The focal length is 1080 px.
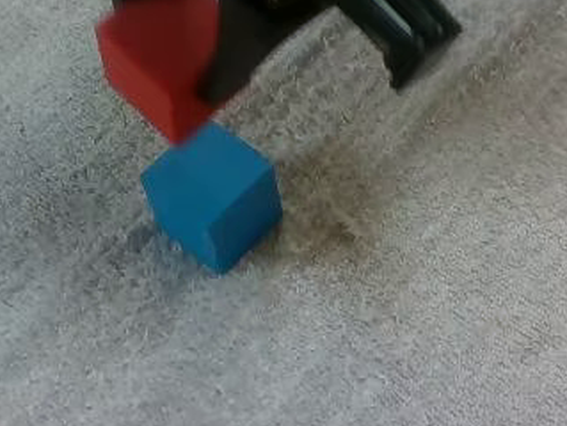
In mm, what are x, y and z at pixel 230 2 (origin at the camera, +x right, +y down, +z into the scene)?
(-16, -62, 320)

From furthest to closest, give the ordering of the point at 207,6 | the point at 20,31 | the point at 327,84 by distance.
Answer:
1. the point at 20,31
2. the point at 327,84
3. the point at 207,6

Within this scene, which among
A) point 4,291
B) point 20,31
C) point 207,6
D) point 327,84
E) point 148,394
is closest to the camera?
point 207,6

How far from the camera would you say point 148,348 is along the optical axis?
43.5 cm

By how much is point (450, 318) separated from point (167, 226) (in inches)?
4.82

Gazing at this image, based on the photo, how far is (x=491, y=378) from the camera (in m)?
0.412

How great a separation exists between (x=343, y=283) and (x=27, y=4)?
0.744ft

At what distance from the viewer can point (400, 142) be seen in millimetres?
475

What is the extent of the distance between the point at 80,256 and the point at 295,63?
13.5cm

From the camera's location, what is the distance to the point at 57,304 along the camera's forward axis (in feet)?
1.480

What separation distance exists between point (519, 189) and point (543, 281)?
0.045 m

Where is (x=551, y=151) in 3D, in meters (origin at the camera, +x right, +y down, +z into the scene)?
(0.115, -0.026, 0.464)

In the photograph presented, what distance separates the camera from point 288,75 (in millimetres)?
501

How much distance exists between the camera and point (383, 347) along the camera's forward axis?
42.4 cm

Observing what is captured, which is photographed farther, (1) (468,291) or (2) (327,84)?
(2) (327,84)

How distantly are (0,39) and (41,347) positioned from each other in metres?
0.171

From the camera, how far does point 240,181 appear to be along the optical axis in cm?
42.1

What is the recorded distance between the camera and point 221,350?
0.432 meters

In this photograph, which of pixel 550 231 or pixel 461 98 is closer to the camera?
pixel 550 231

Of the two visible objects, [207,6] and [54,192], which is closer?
[207,6]

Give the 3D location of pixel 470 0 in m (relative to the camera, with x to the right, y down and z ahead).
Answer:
(0.089, -0.101, 0.514)

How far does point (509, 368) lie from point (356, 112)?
138mm

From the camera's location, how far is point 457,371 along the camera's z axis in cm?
41.5
